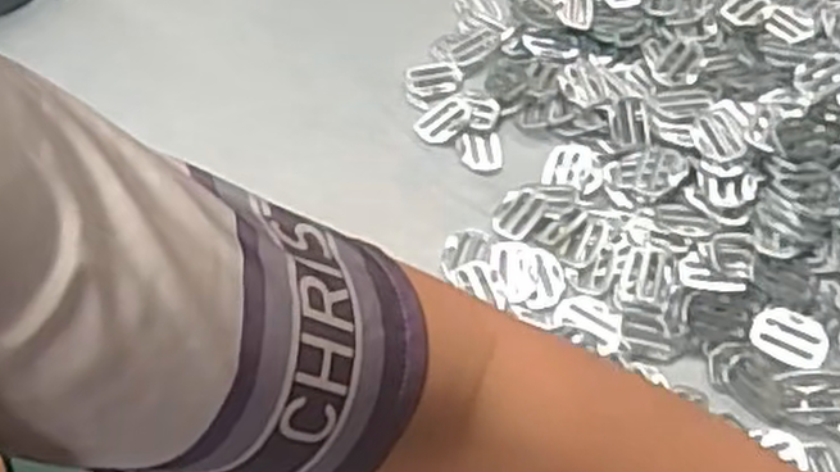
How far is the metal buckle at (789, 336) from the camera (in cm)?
46.1
